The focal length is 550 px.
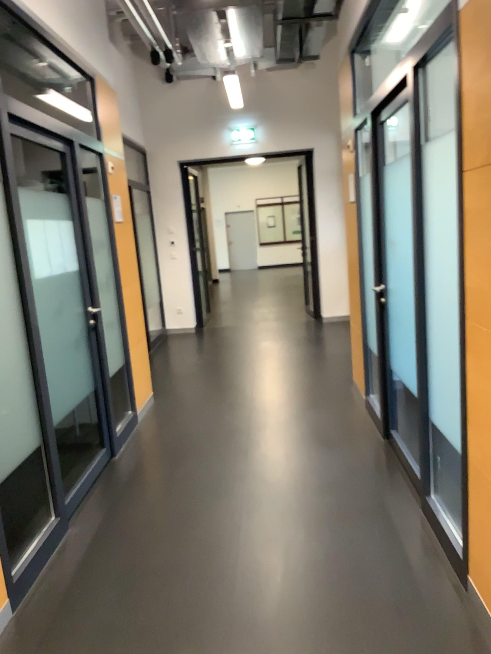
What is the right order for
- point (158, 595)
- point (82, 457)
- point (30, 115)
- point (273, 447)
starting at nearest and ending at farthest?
point (158, 595) → point (30, 115) → point (82, 457) → point (273, 447)

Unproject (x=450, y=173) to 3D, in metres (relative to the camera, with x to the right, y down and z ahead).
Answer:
(0.72, -0.54, 1.95)

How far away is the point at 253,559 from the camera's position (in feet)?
8.01

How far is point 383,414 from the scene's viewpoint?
12.4 ft

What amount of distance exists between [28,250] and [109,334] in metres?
1.44

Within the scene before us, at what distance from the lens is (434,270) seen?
2.22m

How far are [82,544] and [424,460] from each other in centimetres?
174

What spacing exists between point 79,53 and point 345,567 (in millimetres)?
3542

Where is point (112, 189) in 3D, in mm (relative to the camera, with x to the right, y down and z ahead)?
(-999, -1015, 4109)

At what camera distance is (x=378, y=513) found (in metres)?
2.73

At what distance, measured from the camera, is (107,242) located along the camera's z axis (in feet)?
13.3

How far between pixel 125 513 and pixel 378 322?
76.9 inches

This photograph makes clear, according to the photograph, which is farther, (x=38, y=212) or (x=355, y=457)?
(x=355, y=457)

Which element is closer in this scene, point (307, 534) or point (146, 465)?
point (307, 534)

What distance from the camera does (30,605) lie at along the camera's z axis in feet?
7.32

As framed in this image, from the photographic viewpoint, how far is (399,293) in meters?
2.96

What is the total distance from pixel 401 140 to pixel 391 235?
63 cm

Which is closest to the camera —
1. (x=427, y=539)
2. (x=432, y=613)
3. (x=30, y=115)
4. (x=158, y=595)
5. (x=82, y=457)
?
(x=432, y=613)

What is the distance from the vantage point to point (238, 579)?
2.31 m

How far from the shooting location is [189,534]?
106 inches

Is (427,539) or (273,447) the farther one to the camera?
(273,447)

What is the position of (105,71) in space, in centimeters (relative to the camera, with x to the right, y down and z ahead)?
(-108, -194, 422)

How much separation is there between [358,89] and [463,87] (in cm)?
250
